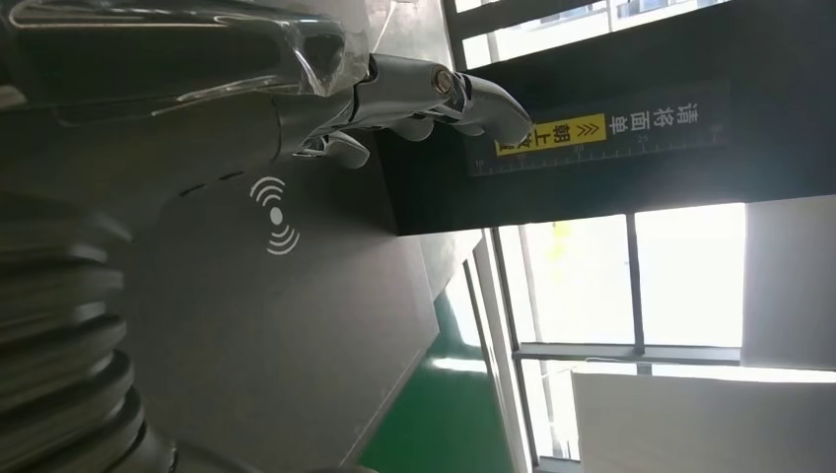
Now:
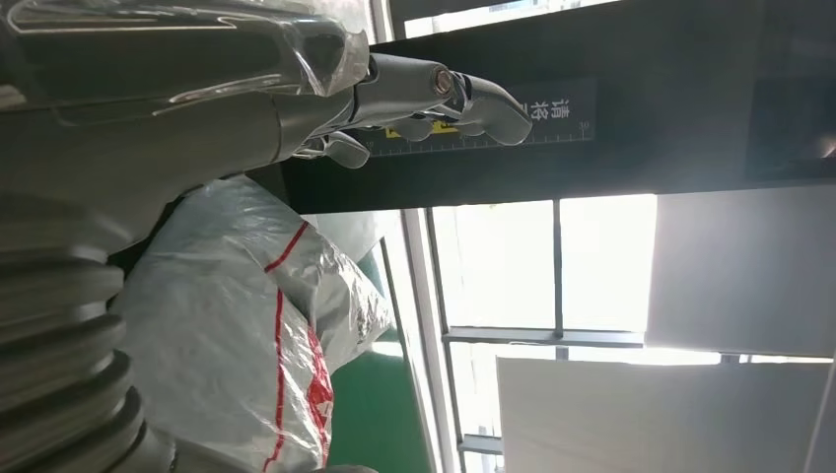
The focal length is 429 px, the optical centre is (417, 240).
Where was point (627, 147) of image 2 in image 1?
[766, 149]
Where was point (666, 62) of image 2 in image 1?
[816, 55]
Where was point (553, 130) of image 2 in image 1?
[677, 136]
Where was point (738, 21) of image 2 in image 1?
out of view
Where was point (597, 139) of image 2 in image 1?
[730, 143]
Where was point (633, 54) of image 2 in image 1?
[773, 50]
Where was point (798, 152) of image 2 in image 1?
out of view
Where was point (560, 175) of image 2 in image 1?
[686, 183]
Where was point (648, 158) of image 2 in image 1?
[792, 159]
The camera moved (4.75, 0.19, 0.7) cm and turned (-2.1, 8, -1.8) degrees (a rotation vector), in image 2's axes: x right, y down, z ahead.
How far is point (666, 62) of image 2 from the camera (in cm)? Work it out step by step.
Same point in image 1: (816, 55)
Lens distortion: small
Corrected for the turn = (816, 55) rotated by (2.1, -8, 1.8) degrees = (726, 68)
Parallax in x = 726 − 666 = 60 px
Pixels from centre = 726 − 417 = 309 px
Depth = (focal length × move right − pixels from centre × move ahead) ÷ parallax = (429 × 4.75 − 309 × 0.7) ÷ 60 = (2037.75 − 216.3) ÷ 60 = 1821.45 ÷ 60 = 30.4 cm
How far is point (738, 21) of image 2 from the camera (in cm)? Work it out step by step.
Same point in image 1: out of view, so can't triangulate
Estimated depth ≈ 27.8 cm
